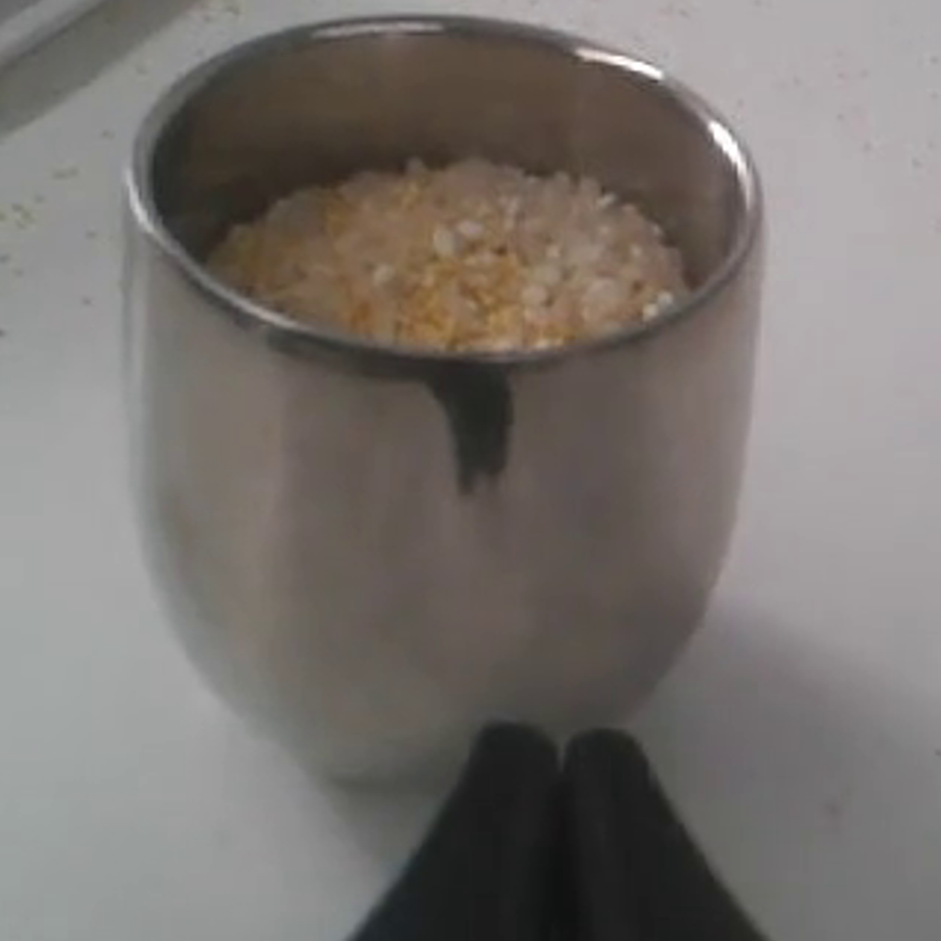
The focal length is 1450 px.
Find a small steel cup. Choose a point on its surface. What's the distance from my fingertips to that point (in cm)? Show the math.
Where the fingertips would meet: pixel (553, 839), depth ≈ 12.0 cm
Small steel cup: pixel (408, 547), depth ≈ 14.3 cm
Ahead = object depth − fingertip depth = 14.3 − 12.0 = 2.3 cm
Right of the fingertips ≈ -1.4 cm
Down from the fingertips ≈ -2.3 cm
Straight-line distance = √(ahead² + right² + down²) = √(2.3² + (-1.4)² + (-2.3)²) = 3.5 cm
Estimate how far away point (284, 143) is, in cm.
17.4
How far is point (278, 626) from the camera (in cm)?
15.4
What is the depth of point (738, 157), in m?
0.165
